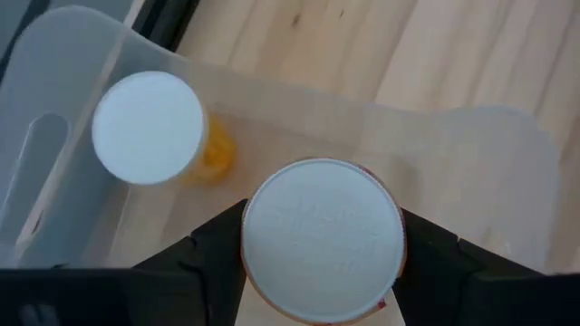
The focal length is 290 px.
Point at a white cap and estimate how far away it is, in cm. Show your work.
Pixel: (149, 125)
Edge pixels: (107, 168), (188, 87)
Size in the image = sqrt((188 - 107)^2 + (168 - 87)^2) = 115 px
Actual size: about 4.4 cm
Distance = focal length * actual size / size in the image = 290 * 4.4 / 115 = 11.1 cm
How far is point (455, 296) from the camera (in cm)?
6.3
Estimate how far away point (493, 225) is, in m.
0.177
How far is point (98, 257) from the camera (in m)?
0.175
